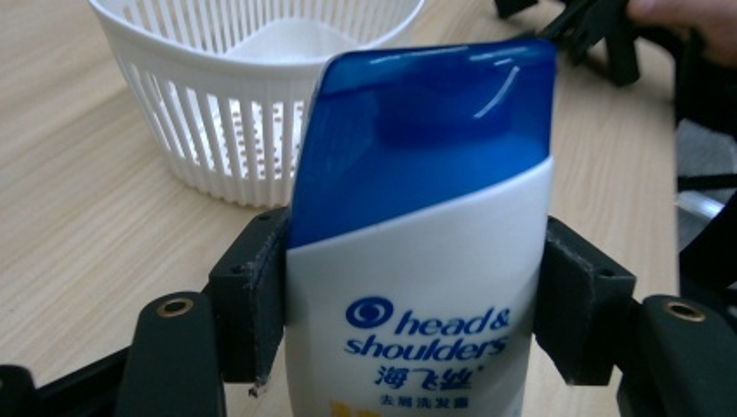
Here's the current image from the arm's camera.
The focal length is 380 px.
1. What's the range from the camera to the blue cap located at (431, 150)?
6.6 centimetres.
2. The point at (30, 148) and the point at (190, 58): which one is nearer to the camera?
The point at (190, 58).
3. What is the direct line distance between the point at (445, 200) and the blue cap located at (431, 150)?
0.9 centimetres.
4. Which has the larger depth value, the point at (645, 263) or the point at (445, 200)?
The point at (645, 263).
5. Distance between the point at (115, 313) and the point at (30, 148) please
11.3 centimetres.
